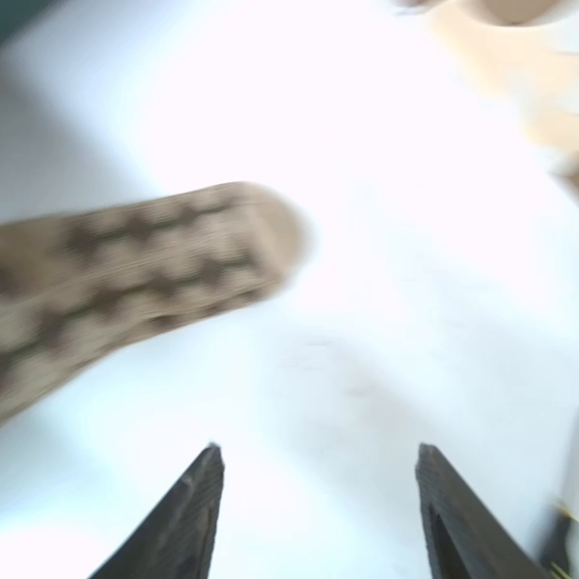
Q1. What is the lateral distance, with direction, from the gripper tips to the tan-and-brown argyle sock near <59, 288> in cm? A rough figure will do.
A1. Just about 15 cm left.

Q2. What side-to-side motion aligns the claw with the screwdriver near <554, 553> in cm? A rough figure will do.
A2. Approximately 18 cm right.

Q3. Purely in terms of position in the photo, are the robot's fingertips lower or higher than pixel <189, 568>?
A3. The robot's fingertips are higher in the photo.

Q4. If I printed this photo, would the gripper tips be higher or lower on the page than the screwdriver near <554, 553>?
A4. In the photo, the gripper tips appear higher than the screwdriver near <554, 553>.

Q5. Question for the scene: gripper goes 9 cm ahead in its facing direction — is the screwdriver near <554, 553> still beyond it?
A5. no

